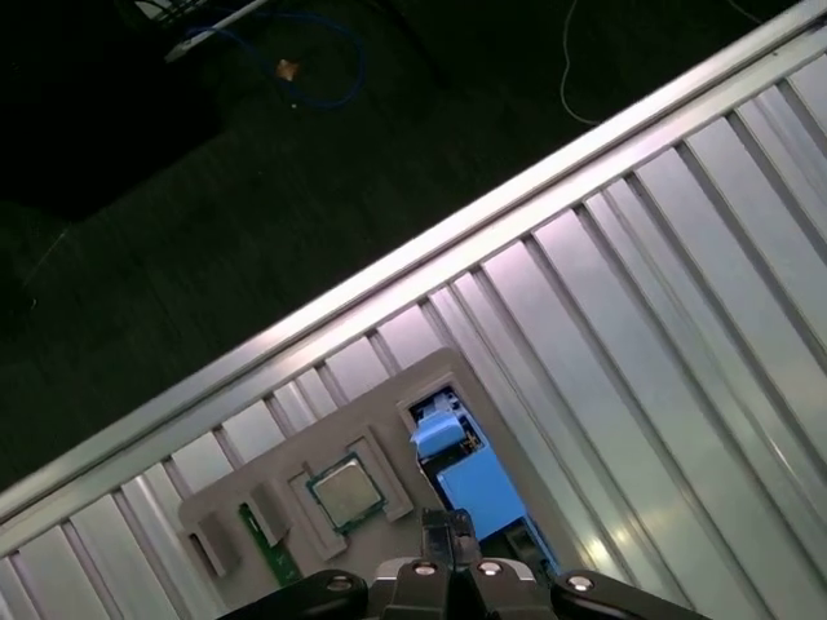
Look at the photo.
The camera sees the small square chip at a depth of 12.1 inches.
A gripper closing on the small square chip needs an opening of about 1.3 inches.
